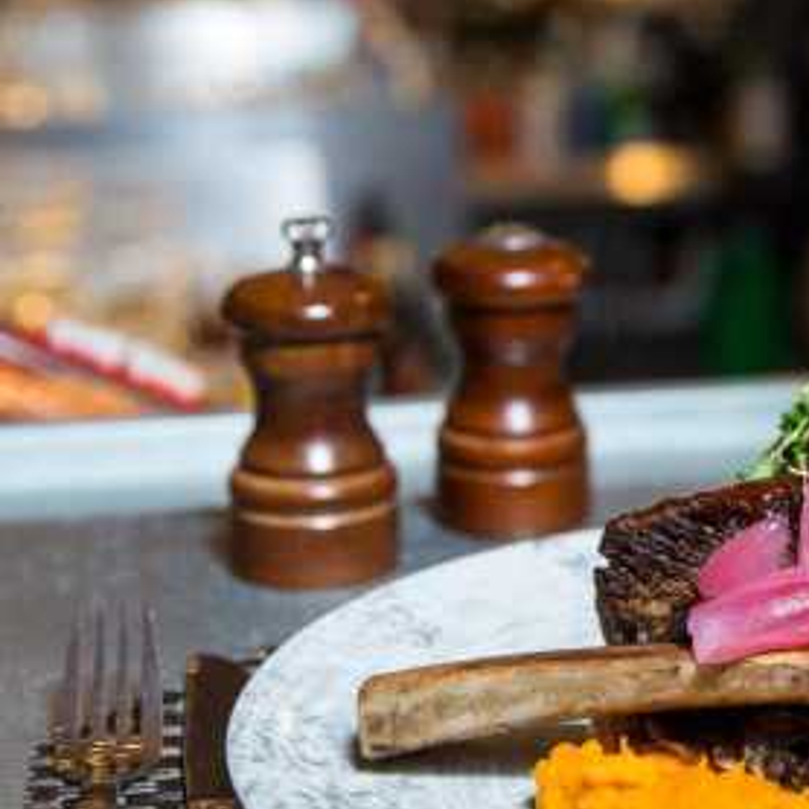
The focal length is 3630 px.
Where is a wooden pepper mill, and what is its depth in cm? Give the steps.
Location: (312, 423)
Endpoints: (307, 219), (315, 586)
Size in the image = sqrt((315 - 307)**2 + (586 - 219)**2) = 367 px
Actual size ~ 10.3 cm
Depth = focal length * actual size / size in the image = 3630 * 10.3 / 367 = 101.9 cm
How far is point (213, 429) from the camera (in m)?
1.17
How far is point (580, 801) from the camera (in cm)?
79.6
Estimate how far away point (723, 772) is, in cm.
81.2
